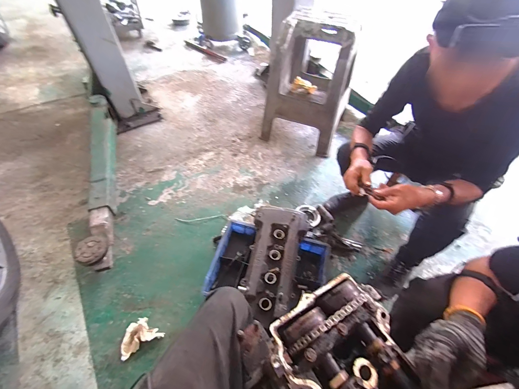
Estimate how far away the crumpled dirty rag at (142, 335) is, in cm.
86.9
